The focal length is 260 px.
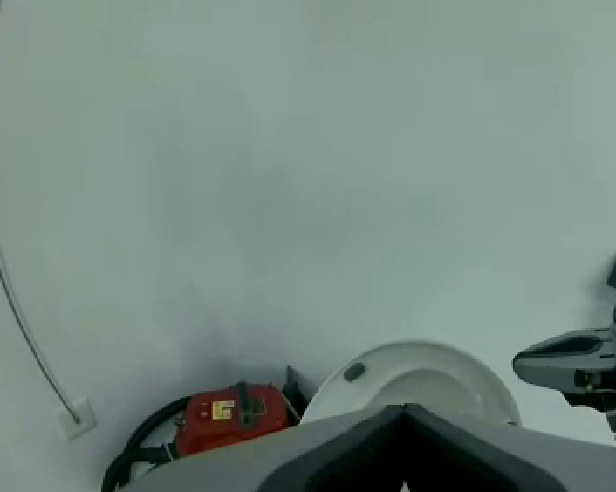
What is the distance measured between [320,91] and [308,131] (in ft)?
0.432

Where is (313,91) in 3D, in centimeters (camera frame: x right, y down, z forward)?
(-0.9, -48.1, 80.1)

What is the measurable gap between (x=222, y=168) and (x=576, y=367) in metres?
0.852

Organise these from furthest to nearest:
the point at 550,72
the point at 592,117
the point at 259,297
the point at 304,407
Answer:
the point at 259,297
the point at 304,407
the point at 550,72
the point at 592,117

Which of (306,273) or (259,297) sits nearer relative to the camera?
(306,273)

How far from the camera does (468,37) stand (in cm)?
54.6

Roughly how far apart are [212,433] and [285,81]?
0.994m

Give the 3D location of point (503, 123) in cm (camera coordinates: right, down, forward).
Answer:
(46.0, -33.5, 51.5)

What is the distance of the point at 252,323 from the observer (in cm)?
97.5

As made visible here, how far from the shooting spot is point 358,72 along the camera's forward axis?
0.721m

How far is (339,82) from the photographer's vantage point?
0.754 m

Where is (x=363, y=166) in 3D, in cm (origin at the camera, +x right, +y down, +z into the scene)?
(14.5, -22.4, 72.2)

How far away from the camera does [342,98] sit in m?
0.749

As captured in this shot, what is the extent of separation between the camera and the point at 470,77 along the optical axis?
0.553 m

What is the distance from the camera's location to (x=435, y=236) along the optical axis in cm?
62.4

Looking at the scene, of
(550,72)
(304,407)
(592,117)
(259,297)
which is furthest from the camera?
(259,297)

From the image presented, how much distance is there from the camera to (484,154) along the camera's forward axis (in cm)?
54.7

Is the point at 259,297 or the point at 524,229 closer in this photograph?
the point at 524,229

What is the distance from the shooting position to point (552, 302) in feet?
1.507

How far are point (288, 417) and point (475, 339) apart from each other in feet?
1.831

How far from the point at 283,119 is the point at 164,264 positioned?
54.8 centimetres

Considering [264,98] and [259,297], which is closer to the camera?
[264,98]

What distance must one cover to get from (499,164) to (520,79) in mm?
253
